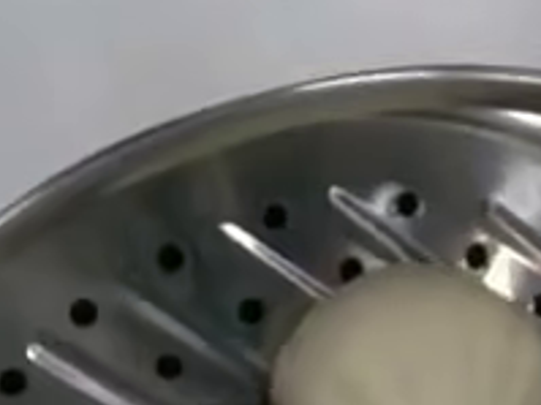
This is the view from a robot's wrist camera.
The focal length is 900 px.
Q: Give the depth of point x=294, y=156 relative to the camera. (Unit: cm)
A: 23.1 centimetres
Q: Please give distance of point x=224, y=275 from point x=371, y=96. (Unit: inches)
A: 3.2 inches
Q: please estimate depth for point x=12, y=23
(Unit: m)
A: 0.366 metres
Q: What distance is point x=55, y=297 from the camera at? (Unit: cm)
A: 22.3 centimetres
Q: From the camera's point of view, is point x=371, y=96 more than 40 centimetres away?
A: no
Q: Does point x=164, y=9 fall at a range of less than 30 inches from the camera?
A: yes
